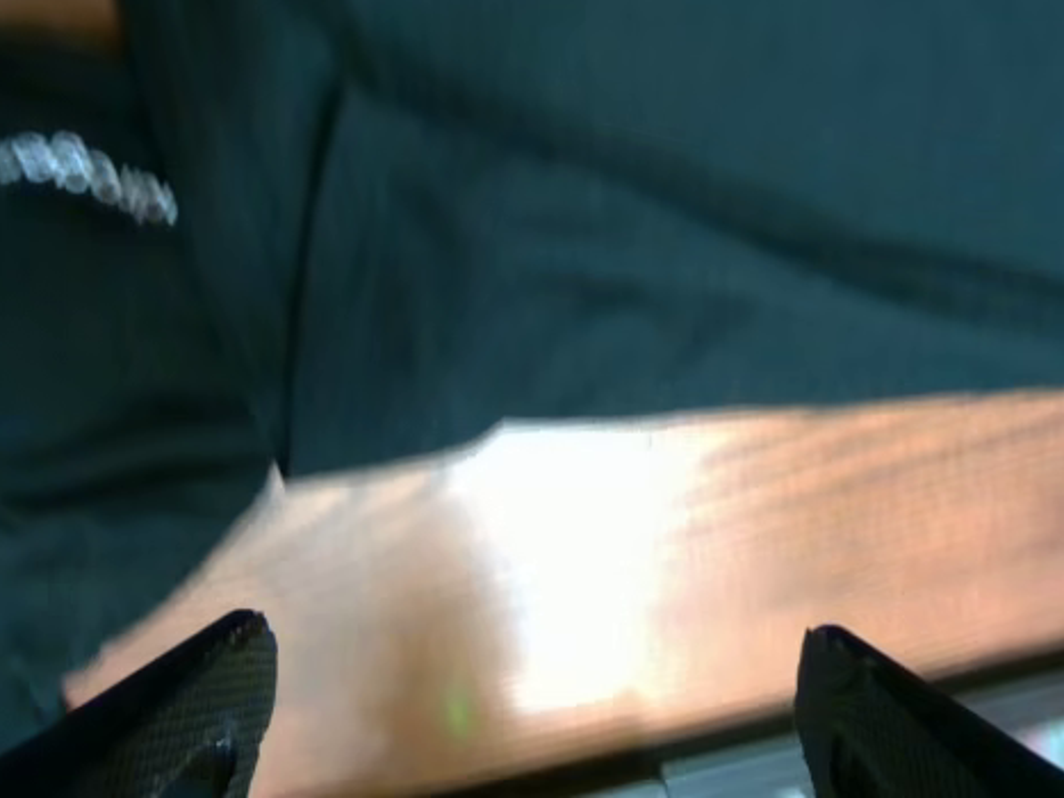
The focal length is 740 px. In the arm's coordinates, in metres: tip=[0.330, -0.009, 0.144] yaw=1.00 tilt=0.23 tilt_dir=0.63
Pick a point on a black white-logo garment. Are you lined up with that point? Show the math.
Black white-logo garment: pixel (30, 158)
Where the gripper would land: (436, 254)
Offset right in the picture ≈ -0.094 m
Offset up in the picture ≈ 0.035 m
Picture right, in the arm's axes = (cos(yaw), sin(yaw)) = (cos(1.00), sin(1.00)) = (0.540, 0.841)
Picture up, in the arm's axes = (-sin(yaw), cos(yaw)) = (-0.841, 0.540)
Move = offset right × picture right + offset up × picture up = -0.094 × (0.540, 0.841) + 0.035 × (-0.841, 0.540) = (-0.080, -0.060) m
Target = tip + move = (0.330, -0.009) + (-0.080, -0.060) = (0.250, -0.069) m
Distance to move = √((-0.080)² + (-0.060)²) = 0.100 m
Lined up (within 0.02 m)? 0.100 ≥ 0.02, so no
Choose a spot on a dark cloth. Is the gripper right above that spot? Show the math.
Dark cloth: pixel (573, 197)
Where the gripper would land: (436, 254)
Offset right in the picture ≈ 0.041 m
Offset up in the picture ≈ 0.013 m
Picture right, in the arm's axes = (cos(yaw), sin(yaw)) = (cos(1.00), sin(1.00)) = (0.540, 0.841)
Picture up, in the arm's axes = (-sin(yaw), cos(yaw)) = (-0.841, 0.540)
Move = offset right × picture right + offset up × picture up = 0.041 × (0.540, 0.841) + 0.013 × (-0.841, 0.540) = (0.011, 0.042) m
Target = tip + move = (0.330, -0.009) + (0.011, 0.042) = (0.341, 0.033) m
Distance to move = √(0.011² + 0.042²) = 0.043 m
Lined up (within 0.02 m)? 0.043 ≥ 0.02, so no
